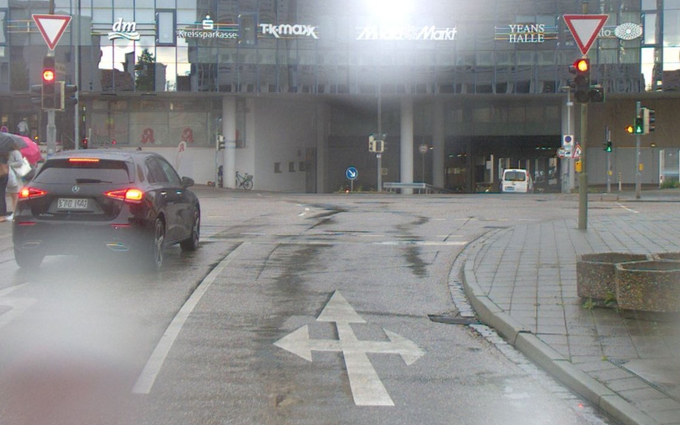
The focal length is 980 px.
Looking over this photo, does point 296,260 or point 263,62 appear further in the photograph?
point 263,62

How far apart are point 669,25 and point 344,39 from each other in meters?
19.0

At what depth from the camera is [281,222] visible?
2061 centimetres

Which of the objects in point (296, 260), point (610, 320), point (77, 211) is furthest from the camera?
point (296, 260)

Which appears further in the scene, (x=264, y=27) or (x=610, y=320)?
(x=264, y=27)

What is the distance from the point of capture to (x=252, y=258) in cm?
1371

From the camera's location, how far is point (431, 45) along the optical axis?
195 ft

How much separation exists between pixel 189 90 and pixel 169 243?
4537 centimetres

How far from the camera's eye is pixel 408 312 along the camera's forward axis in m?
9.85

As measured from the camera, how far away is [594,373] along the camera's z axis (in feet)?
22.6

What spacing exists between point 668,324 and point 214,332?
381 cm

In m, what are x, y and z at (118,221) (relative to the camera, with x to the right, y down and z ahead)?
(-2.62, 0.11, 11.57)

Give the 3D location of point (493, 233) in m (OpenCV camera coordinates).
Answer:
(2.77, 0.36, 18.07)

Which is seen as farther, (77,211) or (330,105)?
(330,105)

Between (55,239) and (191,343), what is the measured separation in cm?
409

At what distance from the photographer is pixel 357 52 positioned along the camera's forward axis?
59.0m

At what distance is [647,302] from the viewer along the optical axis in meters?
8.87

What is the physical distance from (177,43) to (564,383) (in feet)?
169

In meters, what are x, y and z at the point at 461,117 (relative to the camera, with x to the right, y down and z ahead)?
(8.61, -6.42, 70.23)

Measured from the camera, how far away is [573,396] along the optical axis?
6637mm

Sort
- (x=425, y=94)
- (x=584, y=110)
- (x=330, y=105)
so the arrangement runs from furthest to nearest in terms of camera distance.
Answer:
1. (x=330, y=105)
2. (x=584, y=110)
3. (x=425, y=94)

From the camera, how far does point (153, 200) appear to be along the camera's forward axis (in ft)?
38.2

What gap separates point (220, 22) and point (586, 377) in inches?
2049
